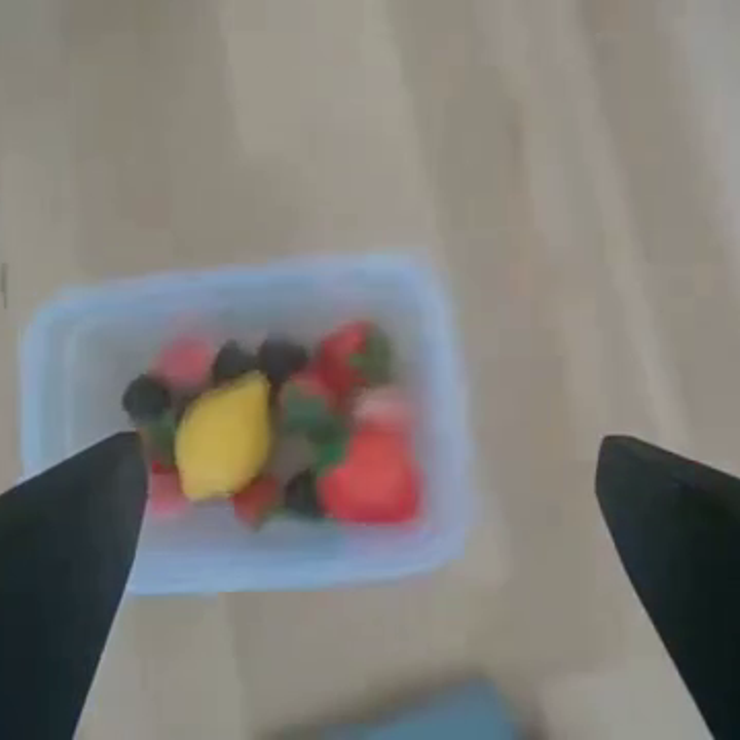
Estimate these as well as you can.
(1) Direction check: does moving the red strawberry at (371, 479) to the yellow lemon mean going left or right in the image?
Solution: left
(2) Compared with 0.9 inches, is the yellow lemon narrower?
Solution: no
